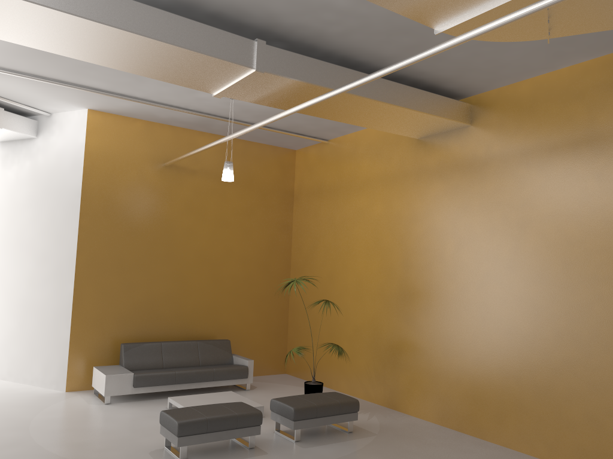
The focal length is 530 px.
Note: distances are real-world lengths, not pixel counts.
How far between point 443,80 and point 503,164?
4.29 feet

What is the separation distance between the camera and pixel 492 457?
6007mm

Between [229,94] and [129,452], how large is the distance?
13.5 feet

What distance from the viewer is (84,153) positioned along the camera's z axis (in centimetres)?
854

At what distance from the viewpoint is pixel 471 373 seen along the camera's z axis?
22.6ft

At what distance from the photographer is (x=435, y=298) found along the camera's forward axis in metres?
7.49

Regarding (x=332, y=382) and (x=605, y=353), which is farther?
(x=332, y=382)

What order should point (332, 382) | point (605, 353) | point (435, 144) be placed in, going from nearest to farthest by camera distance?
point (605, 353) → point (435, 144) → point (332, 382)

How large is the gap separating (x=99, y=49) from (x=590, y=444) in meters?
6.39

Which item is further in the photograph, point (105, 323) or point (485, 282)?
point (105, 323)

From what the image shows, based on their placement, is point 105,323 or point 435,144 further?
point 105,323

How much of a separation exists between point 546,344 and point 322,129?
5042mm

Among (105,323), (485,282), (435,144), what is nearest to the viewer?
(485,282)

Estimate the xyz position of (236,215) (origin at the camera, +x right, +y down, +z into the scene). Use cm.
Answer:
(-132, -27, 1003)

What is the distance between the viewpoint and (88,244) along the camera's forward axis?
850cm

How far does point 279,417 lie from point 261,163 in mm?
5329

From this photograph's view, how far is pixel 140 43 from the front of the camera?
486 centimetres

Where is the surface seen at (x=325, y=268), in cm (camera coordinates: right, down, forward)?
(35, 70, 968)

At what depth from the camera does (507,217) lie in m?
6.64

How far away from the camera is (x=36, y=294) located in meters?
8.71

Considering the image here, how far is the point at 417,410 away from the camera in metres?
7.59

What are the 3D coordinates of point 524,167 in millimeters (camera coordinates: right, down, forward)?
(2669, -765, 6493)

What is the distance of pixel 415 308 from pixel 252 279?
3.54 m
